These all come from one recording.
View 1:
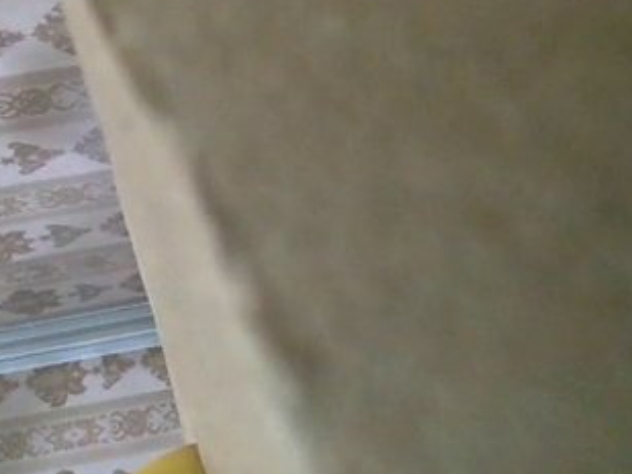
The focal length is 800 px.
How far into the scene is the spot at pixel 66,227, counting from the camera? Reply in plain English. From where the picture was taken, the spot at pixel 66,227 is about 718 millimeters away.
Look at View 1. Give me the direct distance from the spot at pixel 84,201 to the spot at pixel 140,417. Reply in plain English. As the crow flies, the spot at pixel 84,201 to the spot at pixel 140,417 is 318 millimeters.
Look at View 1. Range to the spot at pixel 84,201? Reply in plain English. Looking through the camera, the spot at pixel 84,201 is about 684 millimeters away.
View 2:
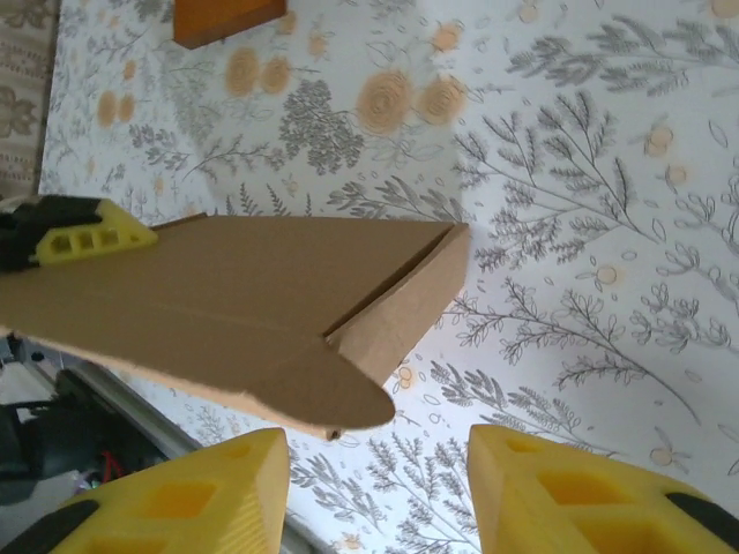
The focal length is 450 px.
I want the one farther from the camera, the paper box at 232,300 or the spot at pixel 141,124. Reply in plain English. As for the paper box at 232,300 and the spot at pixel 141,124, the farther away is the spot at pixel 141,124.
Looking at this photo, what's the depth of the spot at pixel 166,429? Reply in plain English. The spot at pixel 166,429 appears at a camera distance of 432 millimeters.
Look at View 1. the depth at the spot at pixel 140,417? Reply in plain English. The range from the camera to the spot at pixel 140,417 is 897 millimeters.
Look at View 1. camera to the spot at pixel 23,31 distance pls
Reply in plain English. The scene depth at the spot at pixel 23,31 is 477 millimeters.
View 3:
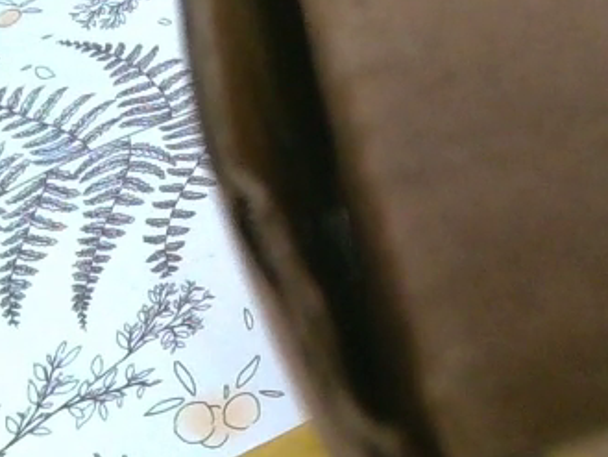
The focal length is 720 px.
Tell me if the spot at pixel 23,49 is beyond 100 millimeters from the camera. Yes
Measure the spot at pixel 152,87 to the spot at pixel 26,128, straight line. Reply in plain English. The Euclidean distance from the spot at pixel 152,87 to the spot at pixel 26,128 measures 38 millimeters.
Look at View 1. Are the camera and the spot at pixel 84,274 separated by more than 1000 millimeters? No
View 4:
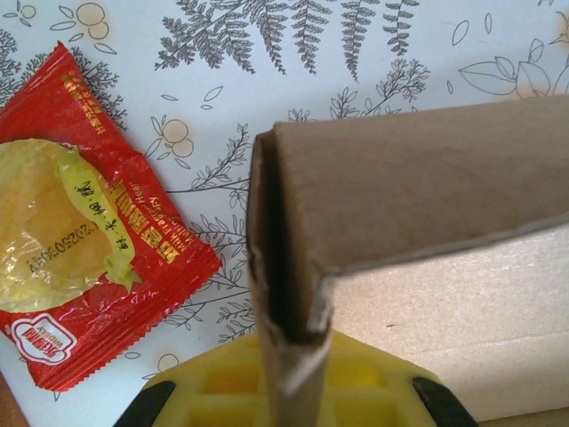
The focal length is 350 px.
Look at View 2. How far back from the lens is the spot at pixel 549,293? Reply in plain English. The depth of the spot at pixel 549,293 is 240 millimeters.
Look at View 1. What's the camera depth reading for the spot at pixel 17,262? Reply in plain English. Seen from the camera, the spot at pixel 17,262 lies at a depth of 757 millimeters.
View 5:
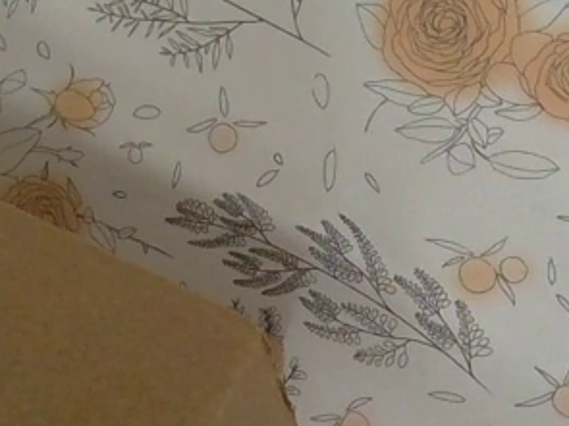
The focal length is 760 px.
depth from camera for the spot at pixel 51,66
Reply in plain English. The z-distance from the camera to the spot at pixel 51,66 is 242 millimeters.
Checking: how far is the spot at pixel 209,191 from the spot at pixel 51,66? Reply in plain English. The spot at pixel 209,191 and the spot at pixel 51,66 are 66 millimeters apart.
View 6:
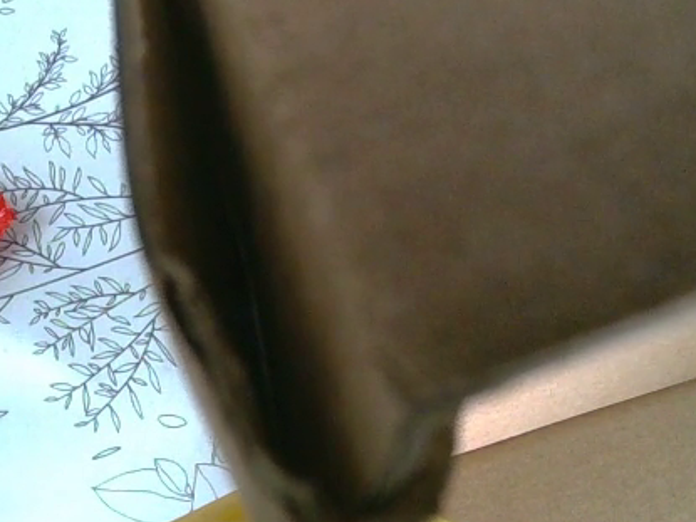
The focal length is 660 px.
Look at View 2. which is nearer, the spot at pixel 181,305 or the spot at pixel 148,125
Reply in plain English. In the depth comparison of the spot at pixel 181,305 and the spot at pixel 148,125, the closer one is the spot at pixel 181,305.
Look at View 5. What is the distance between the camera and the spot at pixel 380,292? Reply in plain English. The image puts the spot at pixel 380,292 at a depth of 234 millimeters.
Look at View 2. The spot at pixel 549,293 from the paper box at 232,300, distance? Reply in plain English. The 3D distance between the spot at pixel 549,293 and the paper box at 232,300 comes to 162 millimeters.
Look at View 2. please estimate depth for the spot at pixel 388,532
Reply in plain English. The spot at pixel 388,532 sits 295 millimeters from the camera.
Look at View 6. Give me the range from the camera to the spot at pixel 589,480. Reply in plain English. The image puts the spot at pixel 589,480 at a depth of 156 millimeters.
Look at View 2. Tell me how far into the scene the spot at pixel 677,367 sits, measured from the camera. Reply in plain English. The spot at pixel 677,367 sits 209 millimeters from the camera.
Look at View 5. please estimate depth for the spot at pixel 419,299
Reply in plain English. The scene depth at the spot at pixel 419,299 is 234 millimeters.
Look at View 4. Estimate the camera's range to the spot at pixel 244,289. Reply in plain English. The spot at pixel 244,289 has a depth from the camera of 142 millimeters.
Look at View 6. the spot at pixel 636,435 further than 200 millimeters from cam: No
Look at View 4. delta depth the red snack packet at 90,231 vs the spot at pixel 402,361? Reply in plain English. The depth of the red snack packet at 90,231 exceeds that of the spot at pixel 402,361 by 60 millimeters.
